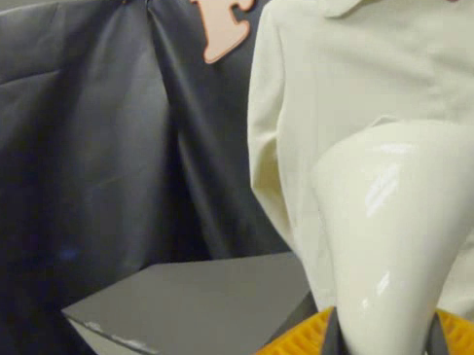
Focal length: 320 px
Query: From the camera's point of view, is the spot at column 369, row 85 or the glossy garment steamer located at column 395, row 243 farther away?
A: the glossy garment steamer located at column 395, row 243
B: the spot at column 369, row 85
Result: B
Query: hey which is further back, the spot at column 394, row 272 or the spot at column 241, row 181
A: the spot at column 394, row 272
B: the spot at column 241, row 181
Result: B
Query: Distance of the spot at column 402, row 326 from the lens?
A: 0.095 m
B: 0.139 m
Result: A
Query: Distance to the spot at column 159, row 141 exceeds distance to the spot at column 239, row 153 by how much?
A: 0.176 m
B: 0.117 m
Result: B
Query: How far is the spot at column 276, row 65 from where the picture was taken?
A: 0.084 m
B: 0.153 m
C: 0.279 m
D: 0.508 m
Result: C
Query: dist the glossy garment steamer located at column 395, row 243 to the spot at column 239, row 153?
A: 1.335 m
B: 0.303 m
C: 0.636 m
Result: C
